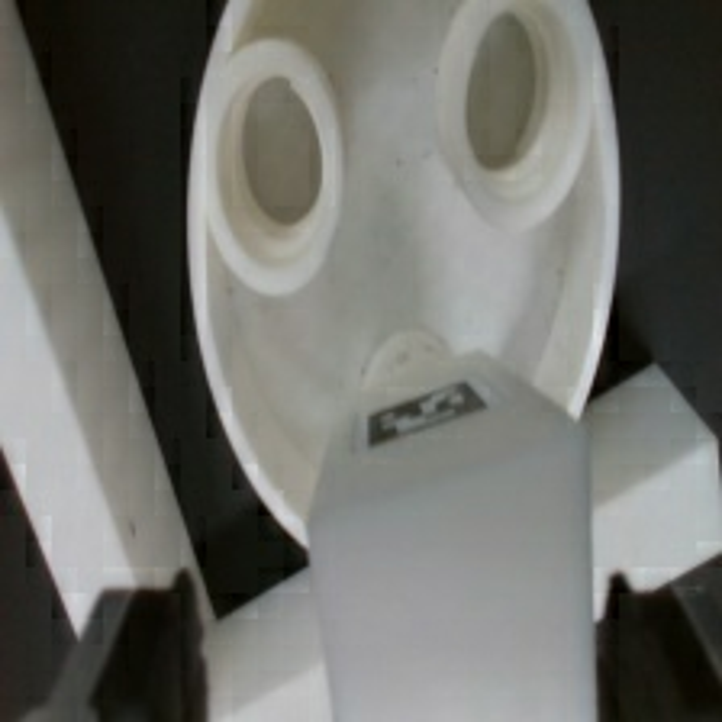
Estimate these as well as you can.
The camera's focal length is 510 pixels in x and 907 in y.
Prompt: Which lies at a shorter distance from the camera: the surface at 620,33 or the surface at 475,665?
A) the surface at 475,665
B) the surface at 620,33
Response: A

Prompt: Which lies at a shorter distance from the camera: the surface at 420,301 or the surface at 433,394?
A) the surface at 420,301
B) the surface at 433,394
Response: B

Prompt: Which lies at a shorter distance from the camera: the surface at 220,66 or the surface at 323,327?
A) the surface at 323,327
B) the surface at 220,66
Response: B

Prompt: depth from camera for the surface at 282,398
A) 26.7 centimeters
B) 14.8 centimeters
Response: B

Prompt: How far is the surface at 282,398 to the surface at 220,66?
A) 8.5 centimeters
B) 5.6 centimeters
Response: B

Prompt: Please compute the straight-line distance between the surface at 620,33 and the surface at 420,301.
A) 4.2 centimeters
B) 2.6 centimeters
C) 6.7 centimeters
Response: C

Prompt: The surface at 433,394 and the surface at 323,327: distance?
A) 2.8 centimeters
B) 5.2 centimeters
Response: B

